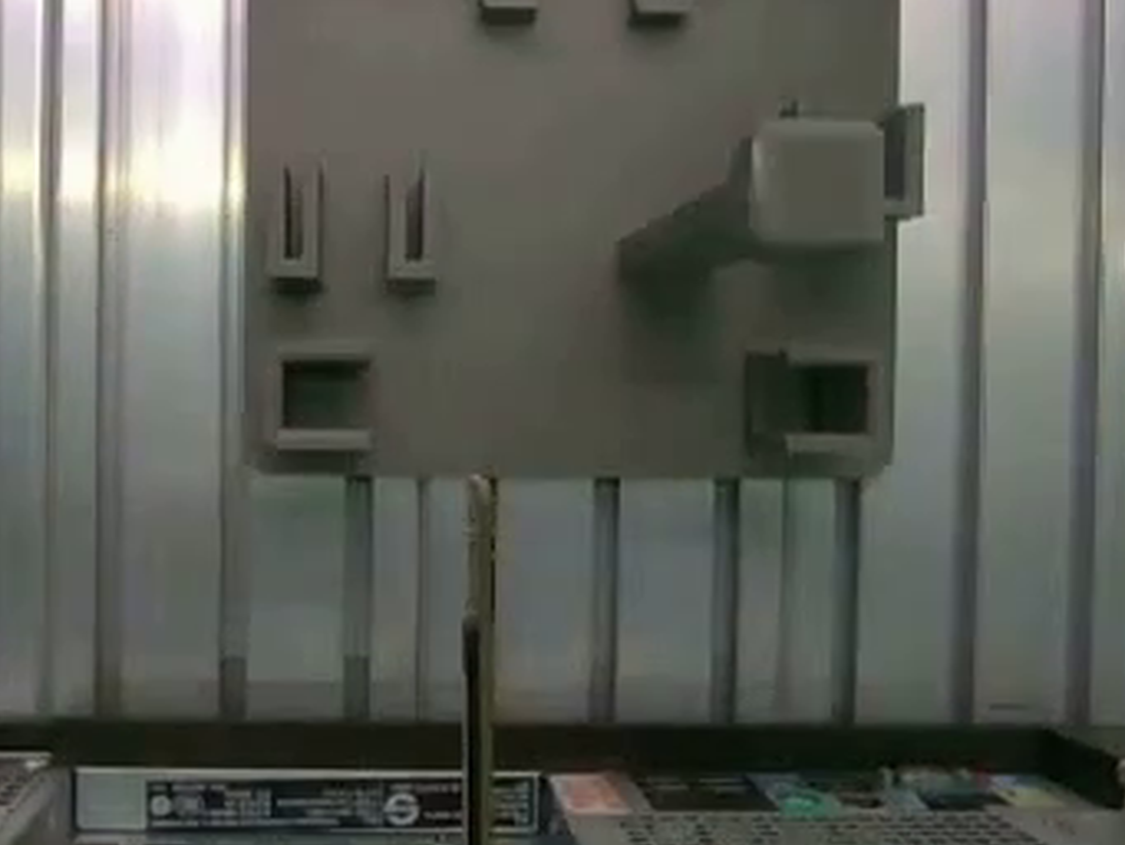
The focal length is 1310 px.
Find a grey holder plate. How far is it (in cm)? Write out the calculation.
Location: (588, 146)
Edges: (245, 130), (918, 130)
Apparent span = 918 - 245 = 673 px
Real span ≈ 20.2 cm
Depth = focal length × real span / apparent span = 1310 × 20.2 / 673 = 39.3 cm
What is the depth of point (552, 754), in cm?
40.4
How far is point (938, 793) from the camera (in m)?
0.385
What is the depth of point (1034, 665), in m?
0.427
